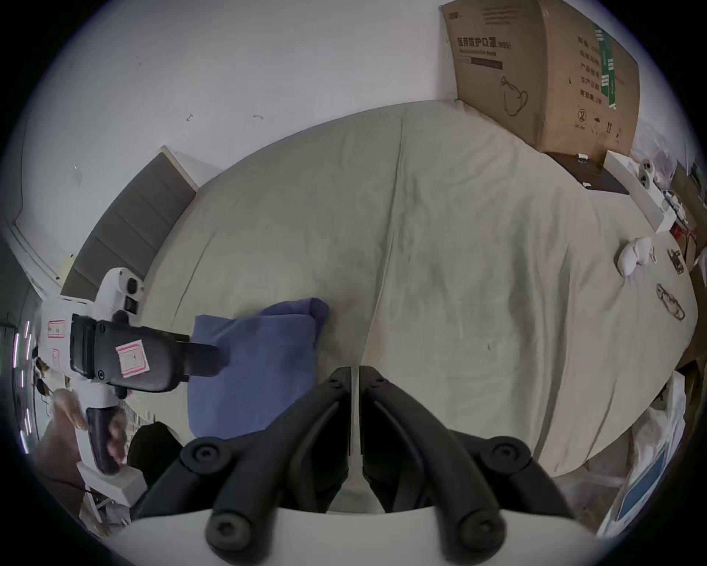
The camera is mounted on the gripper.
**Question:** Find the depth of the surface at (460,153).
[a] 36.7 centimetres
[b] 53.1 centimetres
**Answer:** a

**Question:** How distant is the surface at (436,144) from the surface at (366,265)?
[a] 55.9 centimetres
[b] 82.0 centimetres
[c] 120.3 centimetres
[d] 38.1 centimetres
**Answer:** d

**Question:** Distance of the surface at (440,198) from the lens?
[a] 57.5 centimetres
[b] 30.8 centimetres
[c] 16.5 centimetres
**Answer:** b

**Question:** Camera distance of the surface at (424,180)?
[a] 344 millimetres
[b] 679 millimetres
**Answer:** a

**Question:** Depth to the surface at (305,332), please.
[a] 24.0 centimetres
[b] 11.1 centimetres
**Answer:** a

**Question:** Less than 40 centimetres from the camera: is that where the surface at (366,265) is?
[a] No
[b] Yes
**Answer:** b

